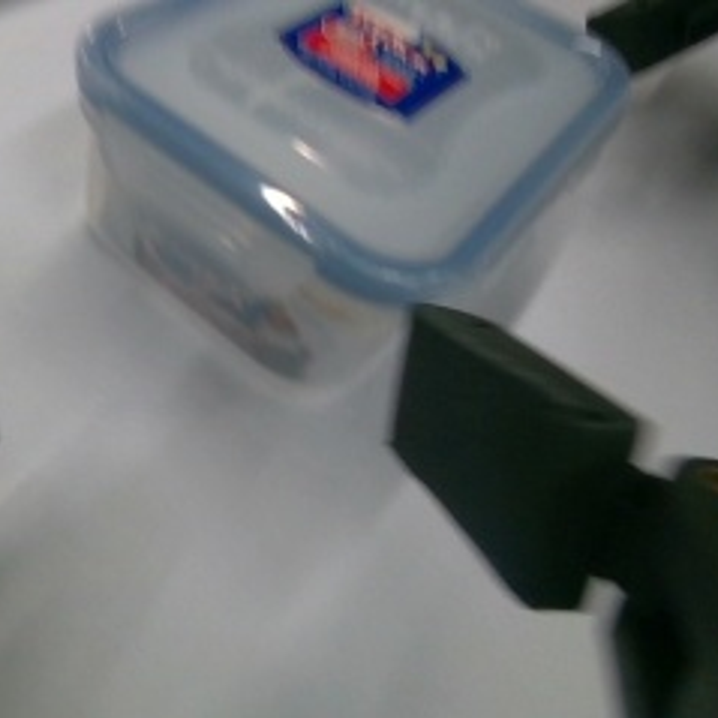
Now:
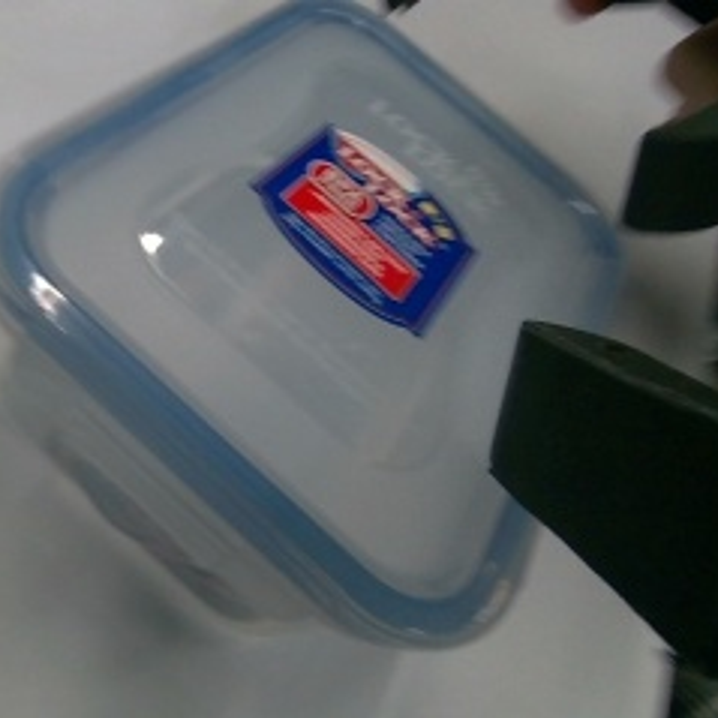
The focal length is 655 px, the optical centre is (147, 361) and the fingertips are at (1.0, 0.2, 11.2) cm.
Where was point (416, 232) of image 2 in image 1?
[416, 62]
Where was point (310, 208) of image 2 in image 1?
[322, 48]
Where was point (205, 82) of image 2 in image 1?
out of view
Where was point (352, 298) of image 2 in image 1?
[354, 101]
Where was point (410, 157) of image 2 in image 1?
[413, 18]
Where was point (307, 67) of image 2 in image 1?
out of view
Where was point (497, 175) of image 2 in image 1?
[498, 29]
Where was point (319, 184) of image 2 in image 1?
[331, 34]
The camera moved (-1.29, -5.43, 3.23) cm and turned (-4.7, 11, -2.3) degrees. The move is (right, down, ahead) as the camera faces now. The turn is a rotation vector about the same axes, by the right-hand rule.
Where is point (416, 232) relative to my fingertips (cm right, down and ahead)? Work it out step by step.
Match in image 1: (416, 62)
Lens distortion: small
Without the rotation = (416, 62) rotated by (4.7, -11, 2.3) degrees = (298, 23)
Disparity in y = 23 - 232 = -209 px
Pixels from centre = 23 - 361 = -338 px
Depth = (focal length · move down - pixels from centre · move ahead) / disparity = (655 · (-5.43) - (-338) · 3.23) / (-209) = (-3556.65 - (-1091.74)) / (-209) = -2464.91 / (-209) = 11.8 cm
Right of the camera = (x - centre x) · depth / focal length = (416 - 147) · 11.8 / 655 = 4.8 cm
Down from the camera = (y - centre y) · depth / focal length = (232 - 361) · 11.8 / 655 = -2.3 cm
From the fingertips = (right, down, depth) - fingertips = (4.8, -2.3, 11.8) - (1.0, 0.2, 11.2) = (3.8, -2.5, 0.6) cm
Is that point where the fingertips would close? no
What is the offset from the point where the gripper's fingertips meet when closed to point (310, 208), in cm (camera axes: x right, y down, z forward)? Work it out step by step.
Match in image 1: (322, 48)
Lens distortion: small
Without the rotation = (322, 48) rotated by (4.7, -11, 2.3) degrees = (210, -4)
Disparity in y = -4 - 208 = -212 px
Pixels from centre = -4 - 361 = -365 px
Depth = (focal length · move down - pixels from centre · move ahead) / disparity = (655 · (-5.43) - (-365) · 3.23) / (-212) = (-3556.65 - (-1178.95)) / (-212) = -2377.7 / (-212) = 11.2 cm
Right of the camera = (x - centre x) · depth / focal length = (310 - 147) · 11.2 / 655 = 2.8 cm
Down from the camera = (y - centre y) · depth / focal length = (208 - 361) · 11.2 / 655 = -2.6 cm
From the fingertips = (right, down, depth) - fingertips = (2.8, -2.6, 11.2) - (1.0, 0.2, 11.2) = (1.8, -2.8, 0.0) cm
Is that point where the fingertips would close? no
